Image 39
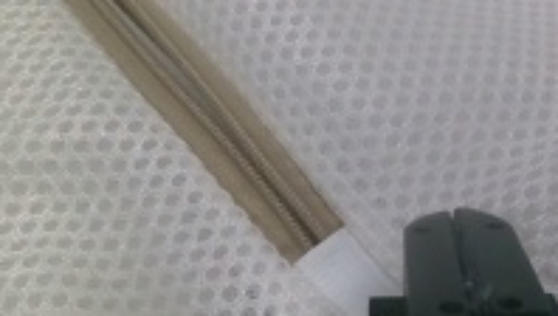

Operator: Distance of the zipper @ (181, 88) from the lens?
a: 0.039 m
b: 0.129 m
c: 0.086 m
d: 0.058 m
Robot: b
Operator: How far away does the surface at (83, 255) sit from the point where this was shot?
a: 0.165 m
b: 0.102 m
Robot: b
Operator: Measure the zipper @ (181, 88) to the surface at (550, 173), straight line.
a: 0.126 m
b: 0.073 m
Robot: b
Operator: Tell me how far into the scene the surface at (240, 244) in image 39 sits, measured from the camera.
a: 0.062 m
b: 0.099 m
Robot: b
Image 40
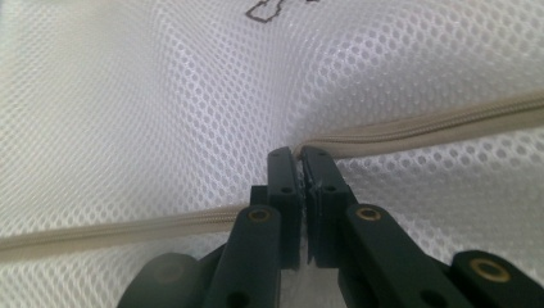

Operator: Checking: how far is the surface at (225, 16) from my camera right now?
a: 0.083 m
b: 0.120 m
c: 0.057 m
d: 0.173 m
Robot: d
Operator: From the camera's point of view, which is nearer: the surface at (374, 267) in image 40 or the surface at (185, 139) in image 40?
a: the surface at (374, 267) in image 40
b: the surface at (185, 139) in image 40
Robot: a
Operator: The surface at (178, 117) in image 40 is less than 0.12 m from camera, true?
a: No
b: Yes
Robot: a
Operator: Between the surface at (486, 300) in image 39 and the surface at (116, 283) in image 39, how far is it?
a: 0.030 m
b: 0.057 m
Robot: b
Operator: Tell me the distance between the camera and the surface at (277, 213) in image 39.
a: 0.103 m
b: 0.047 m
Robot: a
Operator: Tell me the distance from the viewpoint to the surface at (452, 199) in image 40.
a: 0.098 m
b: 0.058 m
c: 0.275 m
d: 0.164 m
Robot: a
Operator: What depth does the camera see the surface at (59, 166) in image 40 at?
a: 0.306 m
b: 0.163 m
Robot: b
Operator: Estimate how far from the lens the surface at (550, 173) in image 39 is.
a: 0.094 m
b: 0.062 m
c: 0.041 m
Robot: a
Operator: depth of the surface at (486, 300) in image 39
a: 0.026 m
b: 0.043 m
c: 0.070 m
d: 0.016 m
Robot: c
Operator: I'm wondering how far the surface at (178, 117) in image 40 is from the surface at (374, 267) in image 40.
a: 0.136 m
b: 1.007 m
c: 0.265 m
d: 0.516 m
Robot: a
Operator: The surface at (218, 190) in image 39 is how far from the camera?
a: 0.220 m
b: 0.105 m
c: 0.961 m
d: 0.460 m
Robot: b
